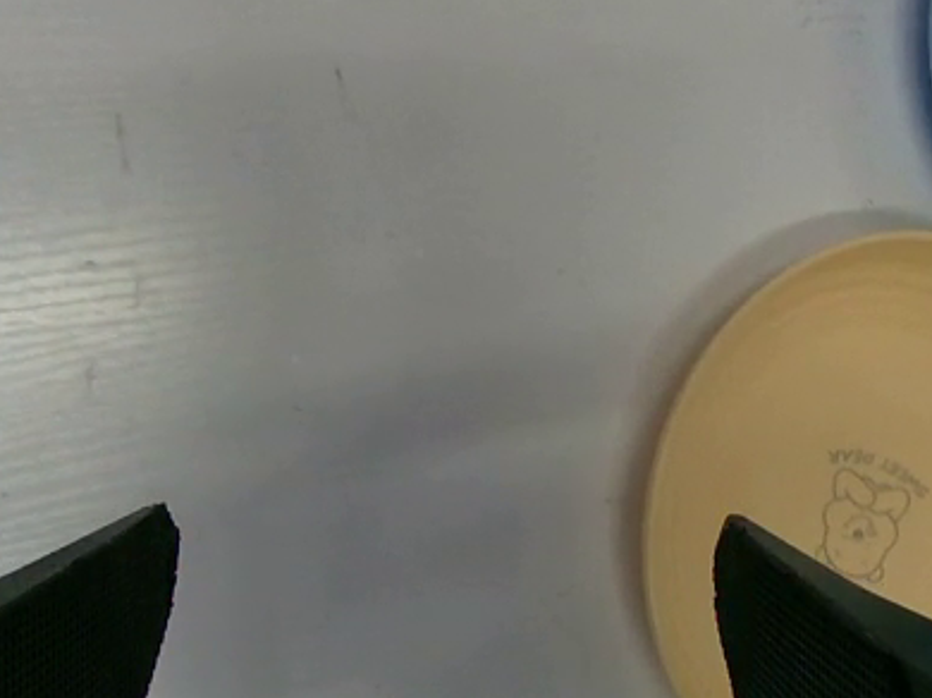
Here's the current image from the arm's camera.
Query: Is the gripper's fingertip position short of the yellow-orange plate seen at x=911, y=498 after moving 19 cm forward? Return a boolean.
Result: False
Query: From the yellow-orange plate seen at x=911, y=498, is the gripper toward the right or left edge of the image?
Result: Left.
